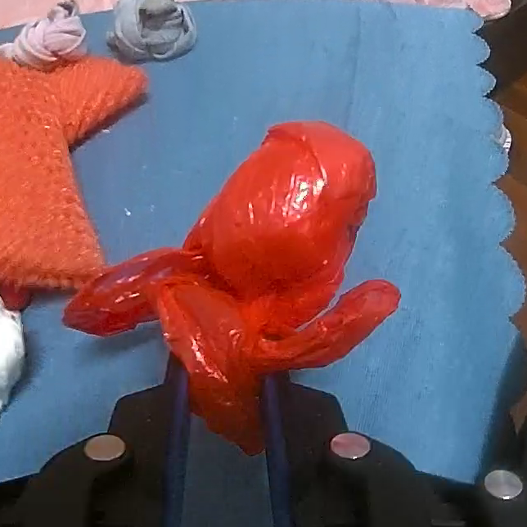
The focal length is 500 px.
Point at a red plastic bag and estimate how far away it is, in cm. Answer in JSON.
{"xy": [274, 254], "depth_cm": 10.6}
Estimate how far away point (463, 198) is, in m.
0.203
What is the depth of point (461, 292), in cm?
17.1
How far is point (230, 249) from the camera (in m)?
0.111
